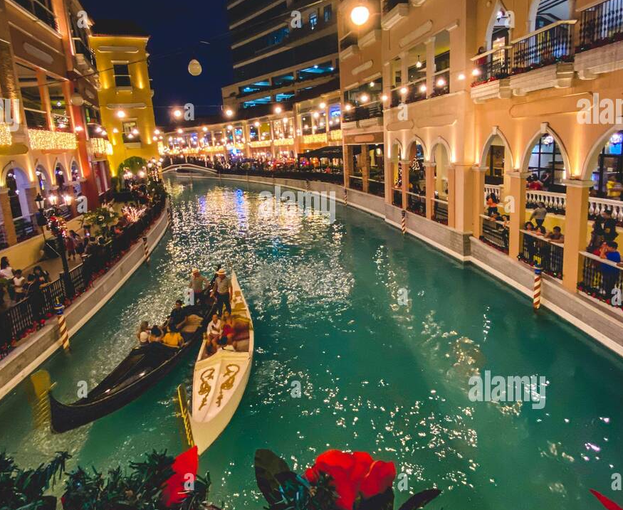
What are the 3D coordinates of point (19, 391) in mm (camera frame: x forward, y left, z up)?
(9758, 6741, -3136)

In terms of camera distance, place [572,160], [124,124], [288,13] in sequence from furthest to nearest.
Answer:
[288,13]
[124,124]
[572,160]

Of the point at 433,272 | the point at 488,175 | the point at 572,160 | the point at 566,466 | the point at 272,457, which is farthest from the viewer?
the point at 488,175

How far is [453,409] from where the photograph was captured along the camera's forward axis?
8.94 meters

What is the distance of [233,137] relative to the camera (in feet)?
227

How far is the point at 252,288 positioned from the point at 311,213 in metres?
15.7

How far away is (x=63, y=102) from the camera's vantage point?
1028 inches

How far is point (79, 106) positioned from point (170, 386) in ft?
67.8

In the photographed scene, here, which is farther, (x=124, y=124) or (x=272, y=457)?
(x=124, y=124)

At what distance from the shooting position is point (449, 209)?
60.9 feet

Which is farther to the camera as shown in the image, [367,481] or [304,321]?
[304,321]

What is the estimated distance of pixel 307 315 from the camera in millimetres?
13732

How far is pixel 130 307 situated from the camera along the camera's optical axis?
49.3 ft

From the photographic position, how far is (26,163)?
55.2 ft

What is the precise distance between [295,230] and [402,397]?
1729 cm

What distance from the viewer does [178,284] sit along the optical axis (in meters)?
17.5

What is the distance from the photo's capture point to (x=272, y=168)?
51445 mm

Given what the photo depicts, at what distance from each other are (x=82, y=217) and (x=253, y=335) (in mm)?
13291

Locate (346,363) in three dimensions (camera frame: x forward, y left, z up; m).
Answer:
(10.86, -0.85, -2.69)

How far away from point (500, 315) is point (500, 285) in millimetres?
2481

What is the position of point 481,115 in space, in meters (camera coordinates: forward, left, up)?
(15.84, -6.26, 5.18)

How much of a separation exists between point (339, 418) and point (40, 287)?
29.3ft

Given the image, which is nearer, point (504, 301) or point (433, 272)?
point (504, 301)
